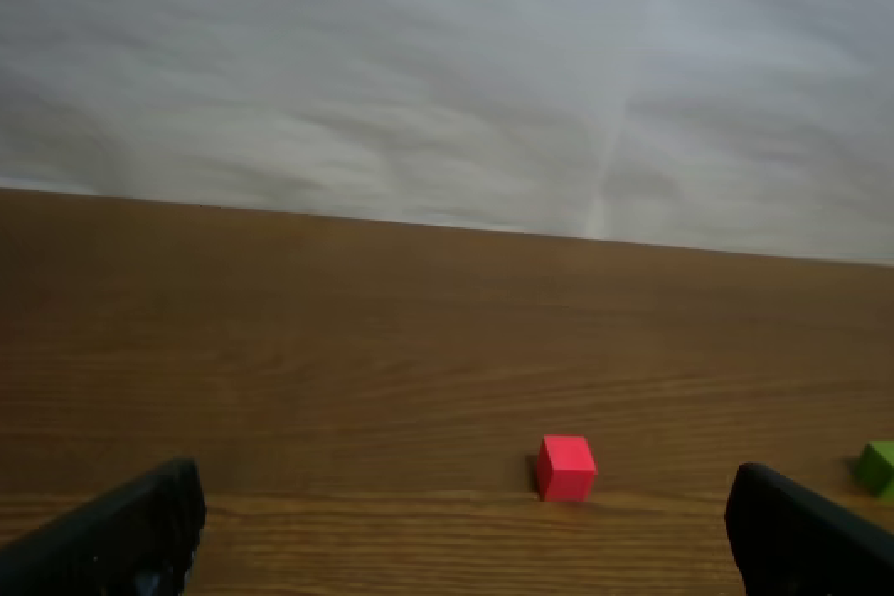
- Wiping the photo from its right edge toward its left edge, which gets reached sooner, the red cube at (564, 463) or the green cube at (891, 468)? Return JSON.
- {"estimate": "the green cube"}
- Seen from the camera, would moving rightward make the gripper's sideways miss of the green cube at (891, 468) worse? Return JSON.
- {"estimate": "no"}
